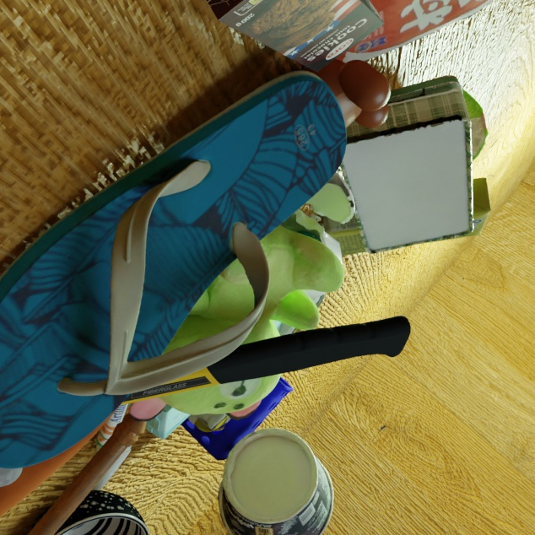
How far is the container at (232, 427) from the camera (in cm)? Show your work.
Edge pixels: (208, 453), (284, 378)
Real size ≈ 12.6 cm
Size in the image = √((284 - 208)² + (453 - 378)²) = 107 px
Focal length ≈ 770 px
Depth = focal length · real size / size in the image = 770 · 12.6 / 107 = 90.7 cm
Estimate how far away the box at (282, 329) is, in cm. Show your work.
Edge pixels: (324, 293), (206, 431)
Real size ≈ 19.8 cm
Size in the image = √((324 - 206)² + (431 - 293)²) = 182 px
Depth = focal length · real size / size in the image = 770 · 19.8 / 182 = 83.8 cm
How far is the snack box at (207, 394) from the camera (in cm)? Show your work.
Edge pixels: (148, 430), (277, 323)
Real size ≈ 16.1 cm
Size in the image = √((277 - 148)² + (430 - 323)²) = 168 px
Depth = focal length · real size / size in the image = 770 · 16.1 / 168 = 73.8 cm
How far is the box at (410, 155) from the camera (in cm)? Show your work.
Edge pixels: (403, 87), (403, 247)
Real size ≈ 14.6 cm
Size in the image = 247 - 87 = 160 px
Depth = focal length · real size / size in the image = 770 · 14.6 / 160 = 70.3 cm
